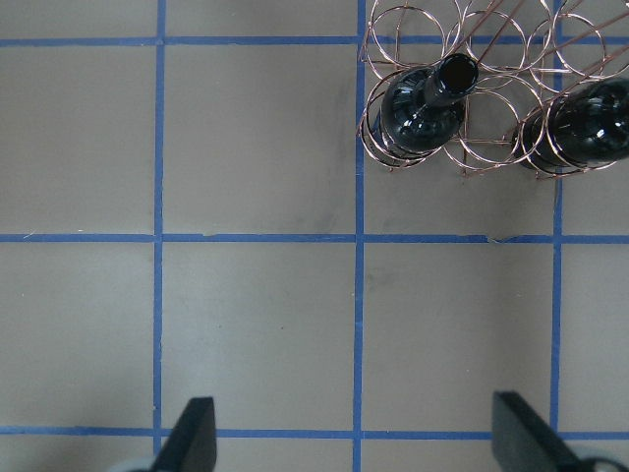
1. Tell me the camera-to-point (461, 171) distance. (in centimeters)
approximately 54.6cm
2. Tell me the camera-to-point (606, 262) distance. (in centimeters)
approximately 54.5cm
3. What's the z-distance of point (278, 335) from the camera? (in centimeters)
approximately 55.1cm
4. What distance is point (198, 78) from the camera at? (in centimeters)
approximately 54.8cm
